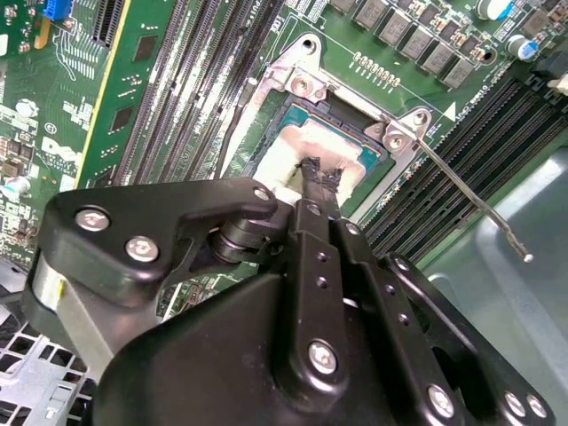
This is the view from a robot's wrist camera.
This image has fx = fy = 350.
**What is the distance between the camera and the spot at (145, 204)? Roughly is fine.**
8 centimetres.

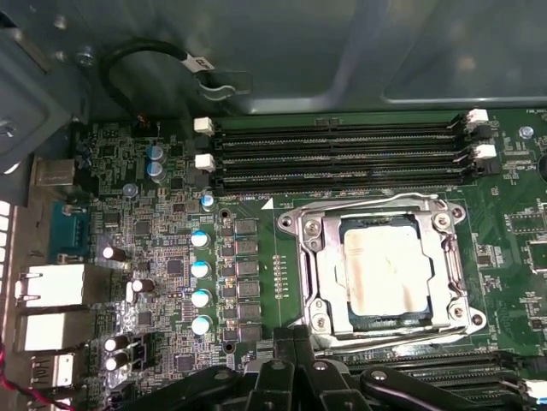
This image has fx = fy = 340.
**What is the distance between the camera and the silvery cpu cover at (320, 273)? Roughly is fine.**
17 centimetres.

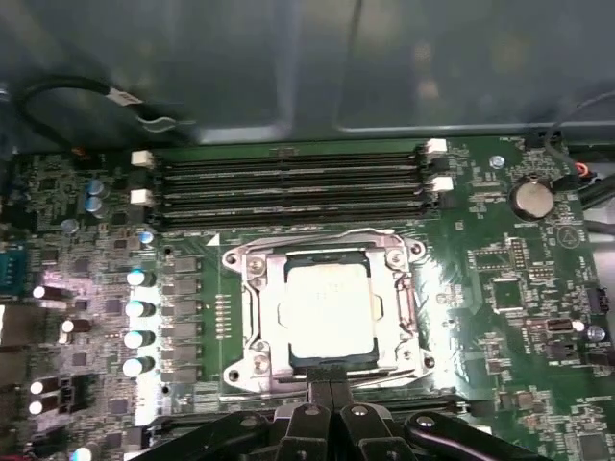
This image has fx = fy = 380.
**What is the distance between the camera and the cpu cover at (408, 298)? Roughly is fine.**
19 centimetres.

